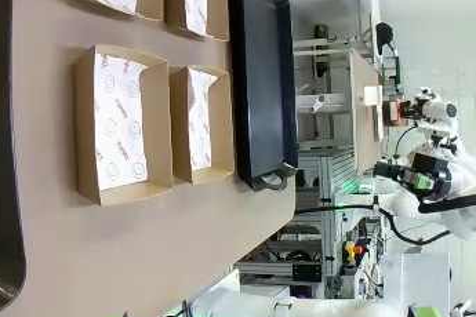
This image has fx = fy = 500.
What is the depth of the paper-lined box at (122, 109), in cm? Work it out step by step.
Real size: about 15.7 cm
Opposite edges: (121, 48), (125, 202)
Apparent size = sqrt((125 - 121)^2 + (202 - 48)^2) = 154 px
Depth = focal length * real size / apparent size = 500 * 15.7 / 154 = 51.0 cm
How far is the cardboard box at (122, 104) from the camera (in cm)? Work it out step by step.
Real size: about 15.7 cm
Opposite edges: (120, 48), (126, 202)
Apparent size = sqrt((126 - 120)^2 + (202 - 48)^2) = 154 px
Depth = focal length * real size / apparent size = 500 * 15.7 / 154 = 51.0 cm
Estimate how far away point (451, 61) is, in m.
4.706
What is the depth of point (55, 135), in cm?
40.2
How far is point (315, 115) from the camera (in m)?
3.065
